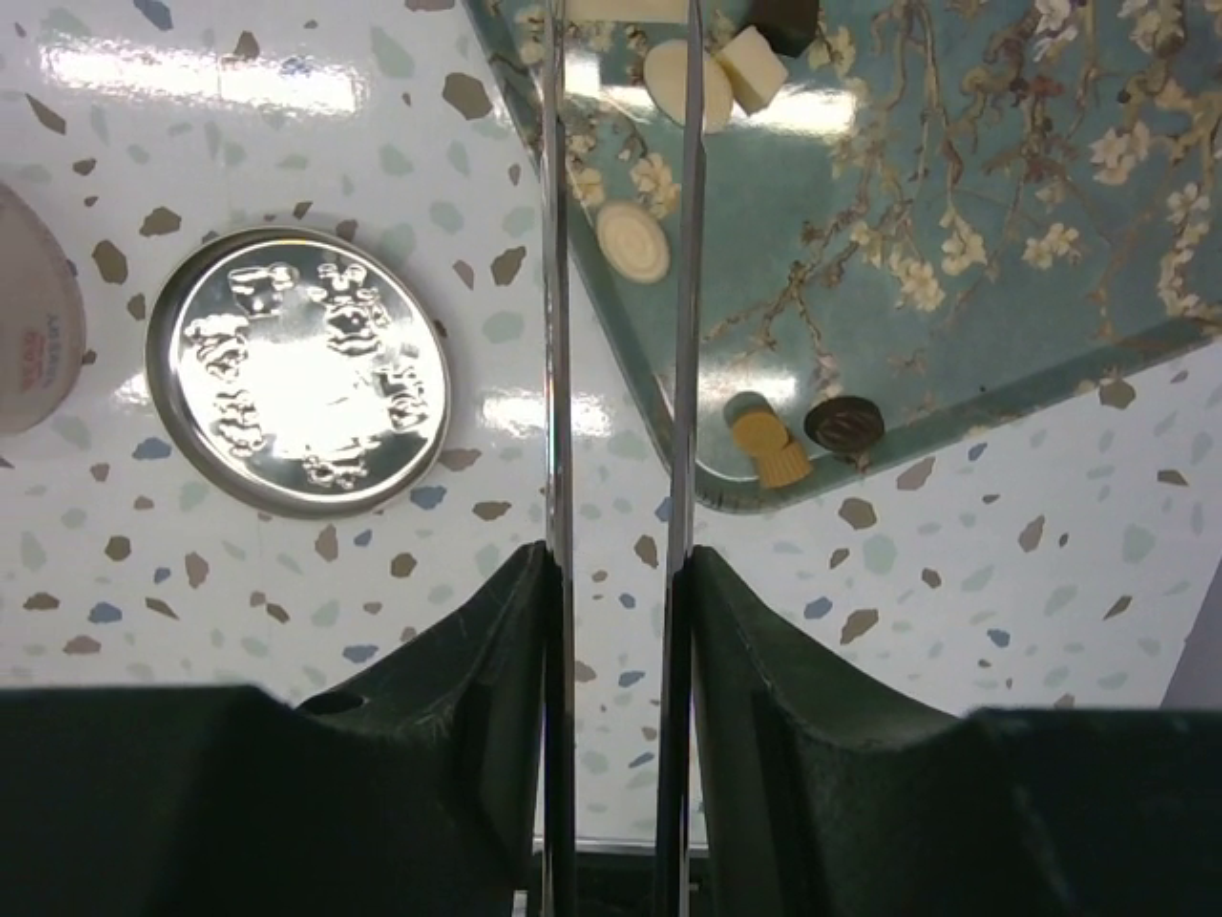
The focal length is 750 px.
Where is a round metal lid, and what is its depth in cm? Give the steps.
Position in the image: (298, 381)
Edge pixels: (218, 240), (376, 504)
Span in the image = sqrt((376 - 218)**2 + (504 - 240)**2) = 308 px
Actual span ~ 13.8 cm
Distance from the camera = focal length * actual span / span in the image = 750 * 13.8 / 308 = 33.6 cm
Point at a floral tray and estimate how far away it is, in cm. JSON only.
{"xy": [957, 228], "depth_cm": 32.9}
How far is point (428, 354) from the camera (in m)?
0.348
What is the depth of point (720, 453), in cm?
36.6
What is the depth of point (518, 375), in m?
0.355
